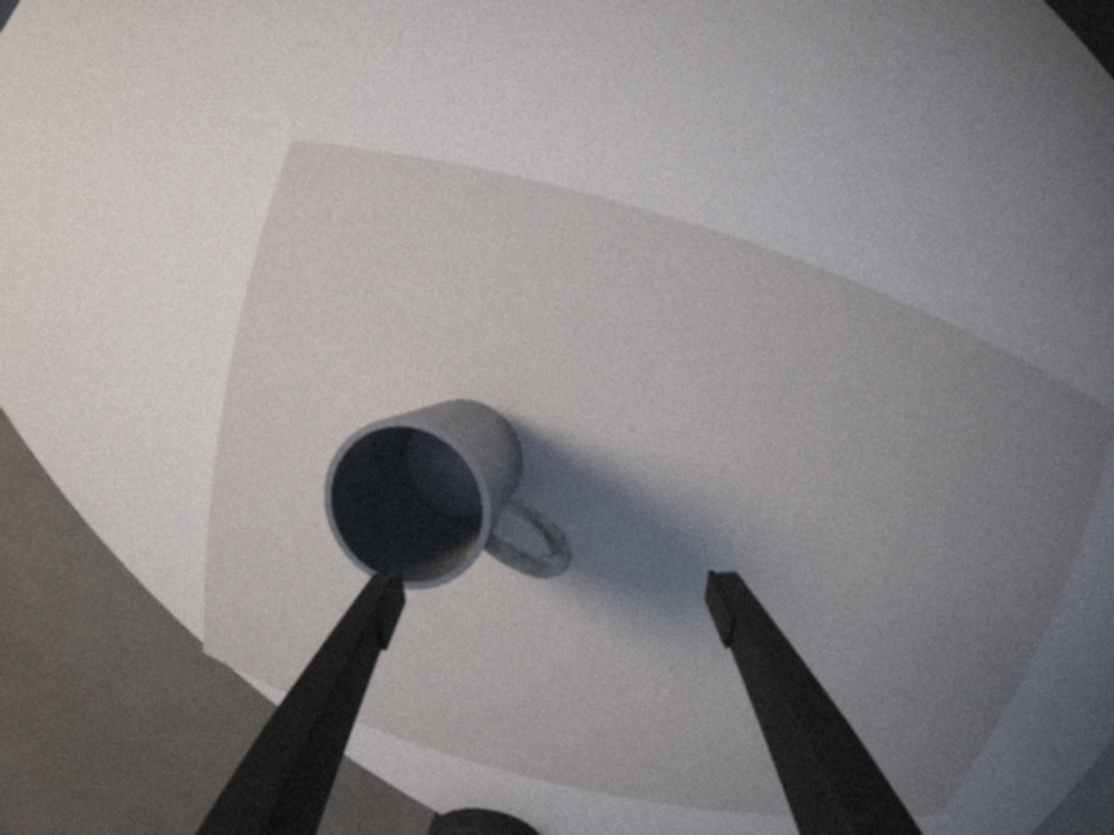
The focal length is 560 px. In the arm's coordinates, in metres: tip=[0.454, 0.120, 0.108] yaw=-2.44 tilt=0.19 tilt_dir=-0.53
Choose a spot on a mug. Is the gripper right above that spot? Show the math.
Mug: pixel (435, 497)
Where the gripper would land: (572, 476)
Offset right in the image: about -0.074 m
Offset up in the image: about -0.011 m
Image right, in the arm's axes = (cos(yaw), sin(yaw)) = (cos(-2.44), sin(-2.44)) = (-0.764, -0.645)
Image up, in the arm's axes = (-sin(yaw), cos(yaw)) = (0.645, -0.764)
Move = offset right * image right + offset up * image up = -0.074 * (-0.764, -0.645) + (-0.011) * (0.645, -0.764) = (0.049, 0.056) m
New position = tip + move = (0.454, 0.120) + (0.049, 0.056) = (0.503, 0.176) m
Distance to move = sqrt(0.049^2 + 0.056^2) = 0.074 m
Lined up (within 0.02 m)? 0.074 >= 0.02, so no
